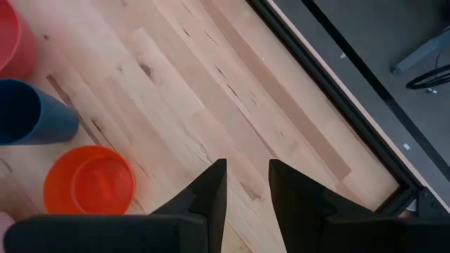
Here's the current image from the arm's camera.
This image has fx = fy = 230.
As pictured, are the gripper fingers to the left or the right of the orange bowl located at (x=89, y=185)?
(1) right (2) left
1

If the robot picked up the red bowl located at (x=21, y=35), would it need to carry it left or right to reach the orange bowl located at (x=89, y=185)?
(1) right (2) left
1

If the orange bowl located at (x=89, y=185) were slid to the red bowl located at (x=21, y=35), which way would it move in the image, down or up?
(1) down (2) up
2

